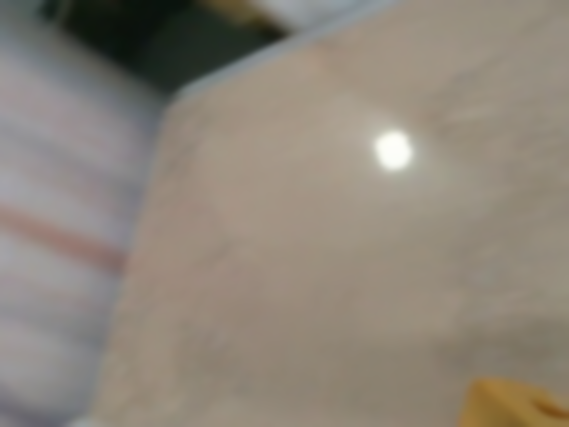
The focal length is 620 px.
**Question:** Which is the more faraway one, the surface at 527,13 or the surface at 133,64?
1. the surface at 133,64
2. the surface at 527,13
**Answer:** 1. the surface at 133,64

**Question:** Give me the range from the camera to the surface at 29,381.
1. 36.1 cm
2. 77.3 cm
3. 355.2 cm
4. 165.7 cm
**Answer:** 2. 77.3 cm

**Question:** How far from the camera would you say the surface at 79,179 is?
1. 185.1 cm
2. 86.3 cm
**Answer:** 2. 86.3 cm

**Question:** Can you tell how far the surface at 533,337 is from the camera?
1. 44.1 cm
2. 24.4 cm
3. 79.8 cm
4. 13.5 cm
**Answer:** 1. 44.1 cm

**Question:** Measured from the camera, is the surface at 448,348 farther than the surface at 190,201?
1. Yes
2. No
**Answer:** 2. No

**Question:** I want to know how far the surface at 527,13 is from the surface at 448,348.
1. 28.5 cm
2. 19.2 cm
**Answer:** 1. 28.5 cm

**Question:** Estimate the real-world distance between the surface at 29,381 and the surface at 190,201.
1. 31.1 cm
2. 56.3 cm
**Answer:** 1. 31.1 cm

